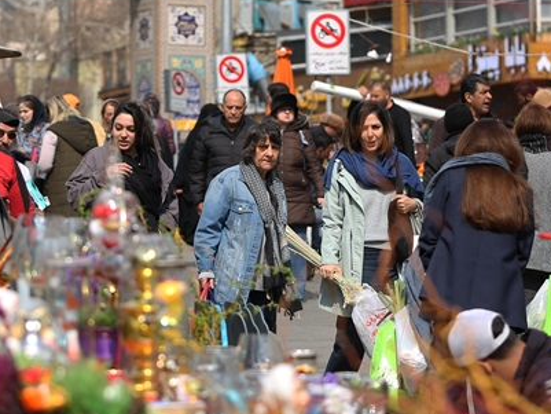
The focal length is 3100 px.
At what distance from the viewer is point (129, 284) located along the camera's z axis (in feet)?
26.8

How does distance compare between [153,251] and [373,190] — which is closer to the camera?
[153,251]

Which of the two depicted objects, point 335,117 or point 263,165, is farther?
point 335,117

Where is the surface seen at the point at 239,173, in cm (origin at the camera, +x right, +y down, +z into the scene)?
(-20, -19, 1750)

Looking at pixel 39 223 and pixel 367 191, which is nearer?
pixel 39 223

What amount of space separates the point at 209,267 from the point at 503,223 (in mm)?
4247

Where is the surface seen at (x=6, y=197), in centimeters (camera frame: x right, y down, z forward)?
(-120, -4, 1379)

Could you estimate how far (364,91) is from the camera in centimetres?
3063

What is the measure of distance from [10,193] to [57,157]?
28.3ft

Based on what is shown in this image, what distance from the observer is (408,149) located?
24455 mm

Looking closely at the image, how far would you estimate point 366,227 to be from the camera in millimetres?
17920

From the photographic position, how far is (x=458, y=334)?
9.65m

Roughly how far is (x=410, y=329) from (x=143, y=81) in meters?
46.1

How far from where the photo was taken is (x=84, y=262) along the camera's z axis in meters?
8.31

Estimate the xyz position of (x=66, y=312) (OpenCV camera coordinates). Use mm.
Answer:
(-544, 276, 8085)

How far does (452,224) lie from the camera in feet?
44.6

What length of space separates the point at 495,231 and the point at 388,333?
1.93 metres

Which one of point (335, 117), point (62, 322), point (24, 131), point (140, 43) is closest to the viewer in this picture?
point (62, 322)

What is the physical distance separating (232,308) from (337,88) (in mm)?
34977

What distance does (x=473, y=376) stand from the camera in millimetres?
7582

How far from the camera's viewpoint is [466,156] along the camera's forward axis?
44.7ft

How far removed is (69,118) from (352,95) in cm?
2404

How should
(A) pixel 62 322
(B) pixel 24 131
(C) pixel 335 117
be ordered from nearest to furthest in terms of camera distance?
(A) pixel 62 322
(B) pixel 24 131
(C) pixel 335 117
